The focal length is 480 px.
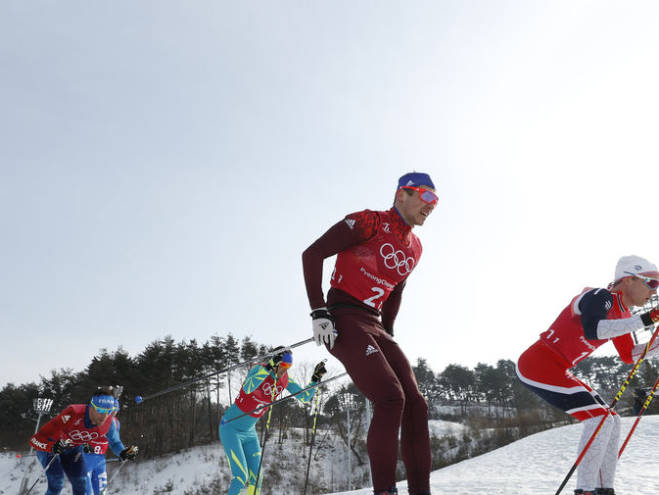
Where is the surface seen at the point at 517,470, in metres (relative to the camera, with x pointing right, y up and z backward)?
(5.48, -6.54, -14.40)

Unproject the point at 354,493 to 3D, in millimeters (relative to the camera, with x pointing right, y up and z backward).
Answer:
(436, -4367, -8481)

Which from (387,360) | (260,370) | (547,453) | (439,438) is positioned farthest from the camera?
(439,438)

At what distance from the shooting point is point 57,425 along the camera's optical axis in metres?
6.39

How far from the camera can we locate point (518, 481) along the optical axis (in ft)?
30.0

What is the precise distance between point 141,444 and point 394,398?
42.5 m

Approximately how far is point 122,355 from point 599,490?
140 feet

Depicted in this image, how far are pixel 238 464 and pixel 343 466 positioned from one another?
41257 mm

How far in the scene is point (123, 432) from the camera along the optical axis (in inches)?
1471

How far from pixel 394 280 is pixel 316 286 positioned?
66cm

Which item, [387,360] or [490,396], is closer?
[387,360]

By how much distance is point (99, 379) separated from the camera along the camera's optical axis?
38.6m

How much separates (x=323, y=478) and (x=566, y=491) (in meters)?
36.4

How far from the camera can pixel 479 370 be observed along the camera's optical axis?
65190 millimetres

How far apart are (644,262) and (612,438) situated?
4.88 feet

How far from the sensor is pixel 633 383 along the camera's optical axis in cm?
4109

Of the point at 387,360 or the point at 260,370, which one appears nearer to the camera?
the point at 387,360

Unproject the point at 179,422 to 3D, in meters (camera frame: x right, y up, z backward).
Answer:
(-13.68, -16.00, -42.37)

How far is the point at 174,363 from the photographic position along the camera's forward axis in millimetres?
41154

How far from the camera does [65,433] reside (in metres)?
6.41

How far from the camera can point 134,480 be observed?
3624cm

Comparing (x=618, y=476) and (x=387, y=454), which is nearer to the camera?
(x=387, y=454)

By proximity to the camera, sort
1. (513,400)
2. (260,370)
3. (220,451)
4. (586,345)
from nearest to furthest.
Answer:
(586,345)
(260,370)
(220,451)
(513,400)
